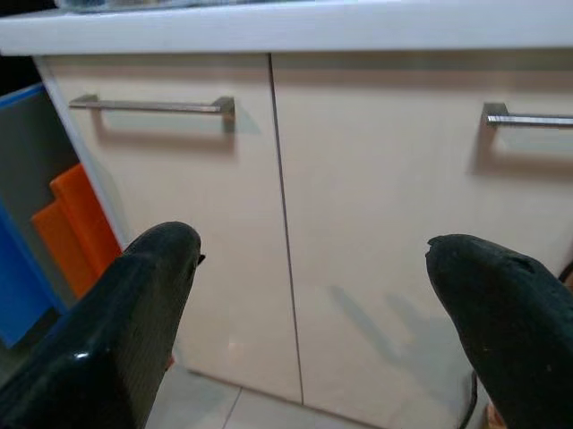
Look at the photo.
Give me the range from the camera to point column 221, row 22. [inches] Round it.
14
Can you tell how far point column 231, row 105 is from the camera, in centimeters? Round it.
41
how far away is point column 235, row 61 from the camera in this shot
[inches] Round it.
15
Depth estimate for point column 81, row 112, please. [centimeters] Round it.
46
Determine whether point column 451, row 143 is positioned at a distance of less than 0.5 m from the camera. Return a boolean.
true
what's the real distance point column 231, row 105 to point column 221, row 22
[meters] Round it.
0.08
